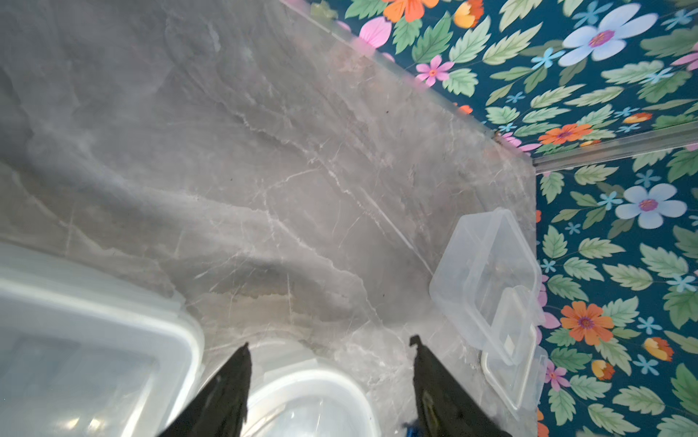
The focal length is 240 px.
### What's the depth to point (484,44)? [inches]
It's roughly 13.8 inches from the lens.

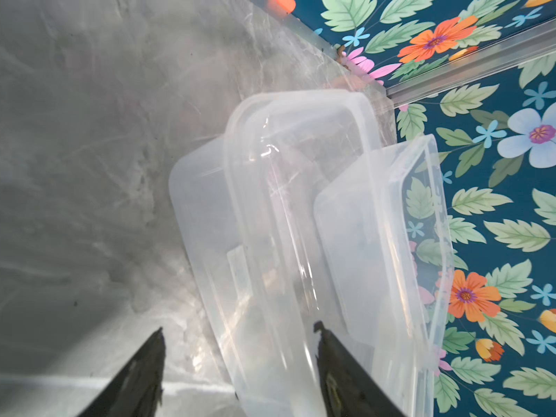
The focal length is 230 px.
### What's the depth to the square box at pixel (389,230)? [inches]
It's roughly 6.9 inches from the lens.

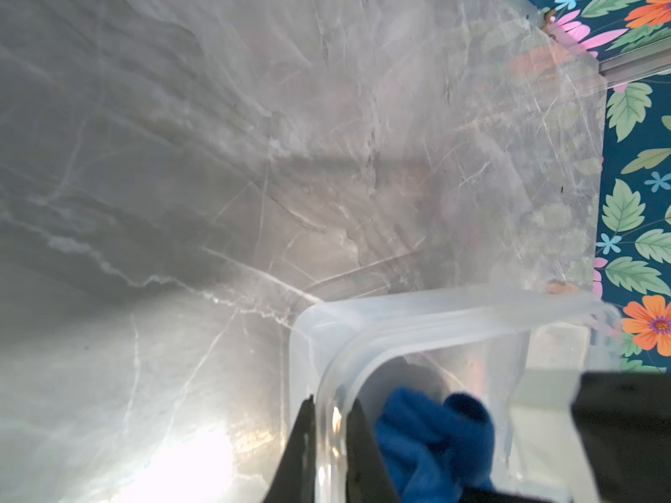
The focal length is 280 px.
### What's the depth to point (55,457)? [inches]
It's roughly 3.9 inches from the lens.

